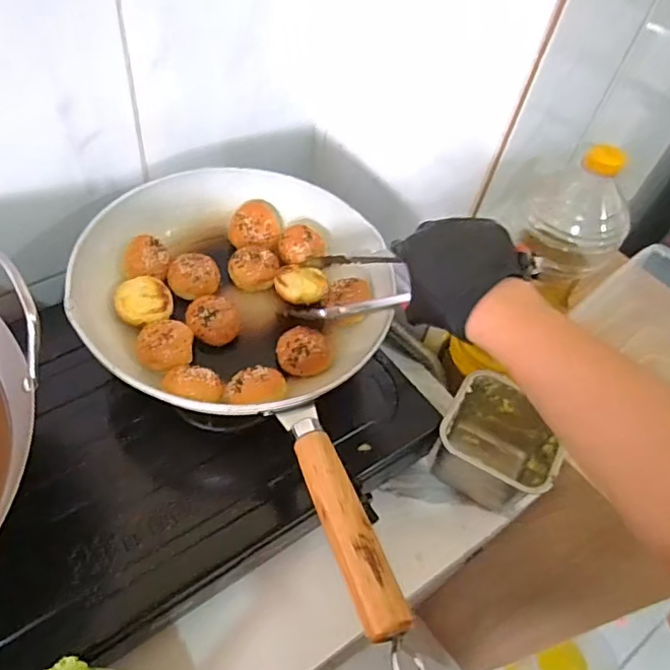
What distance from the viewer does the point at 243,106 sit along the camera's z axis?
672mm

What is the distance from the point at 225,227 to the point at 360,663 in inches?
36.49

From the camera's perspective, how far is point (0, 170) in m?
0.54

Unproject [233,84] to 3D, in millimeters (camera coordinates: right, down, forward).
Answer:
(-115, -278, 649)

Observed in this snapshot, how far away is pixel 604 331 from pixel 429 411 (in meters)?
0.38

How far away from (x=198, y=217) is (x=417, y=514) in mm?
409

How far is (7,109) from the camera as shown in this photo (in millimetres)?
513

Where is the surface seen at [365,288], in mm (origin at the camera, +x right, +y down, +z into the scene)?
(30, -46, 585)

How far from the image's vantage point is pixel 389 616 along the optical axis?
1.130 feet

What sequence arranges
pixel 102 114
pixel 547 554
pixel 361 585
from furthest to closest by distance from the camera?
pixel 547 554, pixel 102 114, pixel 361 585

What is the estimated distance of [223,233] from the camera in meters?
0.65

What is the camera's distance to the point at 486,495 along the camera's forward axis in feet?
2.01

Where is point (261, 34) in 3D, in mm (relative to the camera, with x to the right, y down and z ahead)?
(-82, -323, 633)

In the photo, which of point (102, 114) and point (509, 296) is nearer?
point (509, 296)

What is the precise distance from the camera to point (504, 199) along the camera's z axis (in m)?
0.59

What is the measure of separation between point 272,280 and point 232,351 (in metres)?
0.09

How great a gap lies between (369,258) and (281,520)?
0.870ft

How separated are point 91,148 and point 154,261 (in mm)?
131

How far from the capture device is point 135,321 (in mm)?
544

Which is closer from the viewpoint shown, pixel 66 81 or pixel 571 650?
pixel 66 81

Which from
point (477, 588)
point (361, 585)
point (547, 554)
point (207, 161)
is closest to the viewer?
point (361, 585)

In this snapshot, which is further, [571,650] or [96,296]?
[571,650]

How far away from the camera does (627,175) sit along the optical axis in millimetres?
1415
